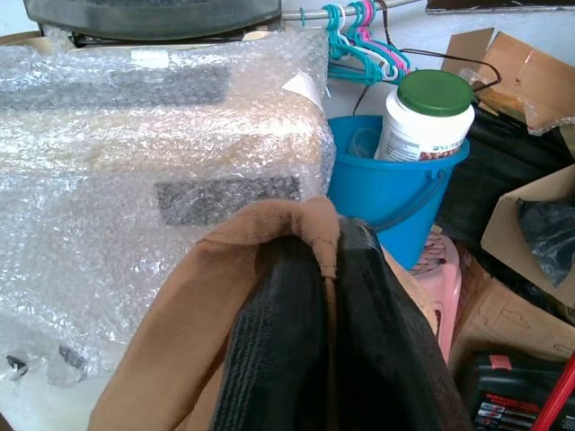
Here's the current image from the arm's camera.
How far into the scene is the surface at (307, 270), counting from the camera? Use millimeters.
67 mm, roughly.
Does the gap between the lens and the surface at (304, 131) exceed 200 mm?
Yes
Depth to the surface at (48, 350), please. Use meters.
It's roughly 0.414 m from the lens.
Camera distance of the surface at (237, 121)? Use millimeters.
It's roughly 338 mm from the lens.
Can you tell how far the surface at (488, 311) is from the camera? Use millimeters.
Looks like 835 mm.
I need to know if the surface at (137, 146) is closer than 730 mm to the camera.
Yes
